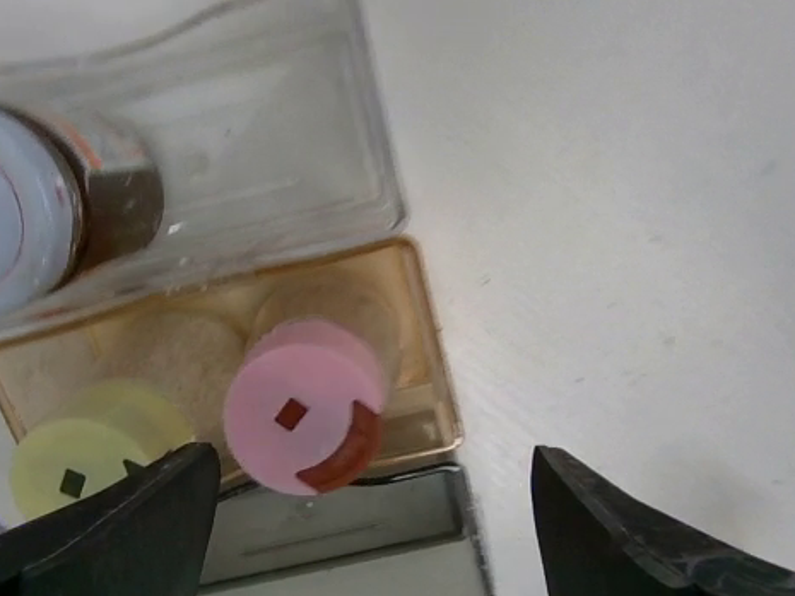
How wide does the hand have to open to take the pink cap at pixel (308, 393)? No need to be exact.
The real width of the pink cap at pixel (308, 393) is roughly 4 cm.
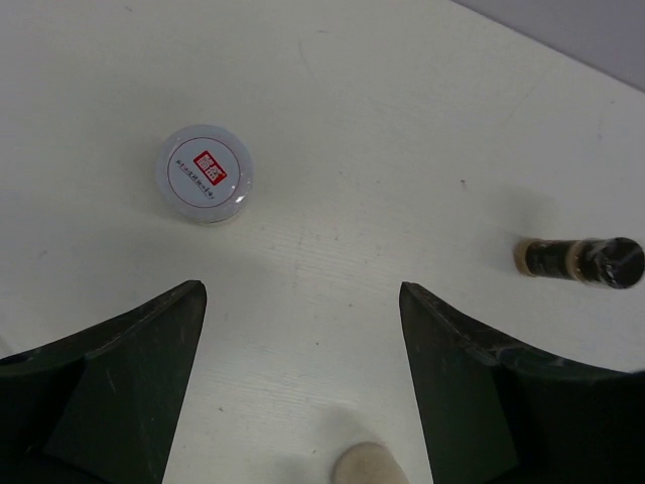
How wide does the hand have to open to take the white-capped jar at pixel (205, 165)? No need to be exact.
The real width of the white-capped jar at pixel (205, 165) is roughly 6 cm.
